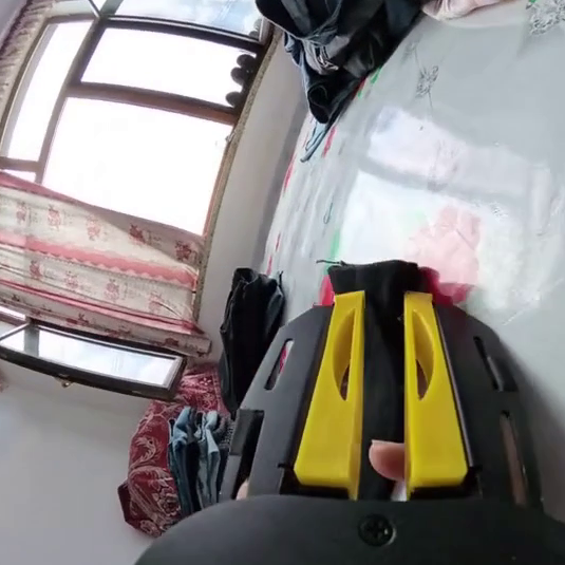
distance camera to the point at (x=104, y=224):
2.02 m
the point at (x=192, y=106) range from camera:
1.96 m
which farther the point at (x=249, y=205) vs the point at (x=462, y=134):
the point at (x=249, y=205)
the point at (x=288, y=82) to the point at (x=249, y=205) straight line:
0.93 m
